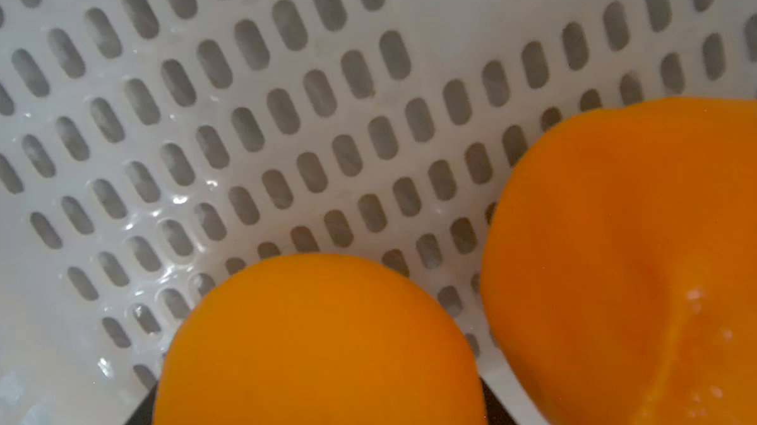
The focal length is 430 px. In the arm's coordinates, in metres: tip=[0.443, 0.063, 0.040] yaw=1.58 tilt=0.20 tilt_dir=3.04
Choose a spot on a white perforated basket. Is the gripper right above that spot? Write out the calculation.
White perforated basket: pixel (172, 42)
Going straight down, the gripper lands at: (317, 340)
Error right in the picture ~ -0.031 m
Error up in the picture ~ 0.071 m
Picture right, in the arm's axes = (cos(yaw), sin(yaw)) = (cos(1.58), sin(1.58)) = (-0.009, 1.000)
Picture up, in the arm's axes = (-sin(yaw), cos(yaw)) = (-1.000, -0.009)
Move = error right * picture right + error up * picture up = -0.031 * (-0.009, 1.000) + 0.071 * (-1.000, -0.009) = (-0.071, -0.032) m
Goal = tip + move = (0.443, 0.063) + (-0.071, -0.032) = (0.372, 0.031) m
Distance to move = sqrt((-0.071)**2 + (-0.032)**2) = 0.078 m
Lined up (within 0.02 m)? 0.078 >= 0.02, so no
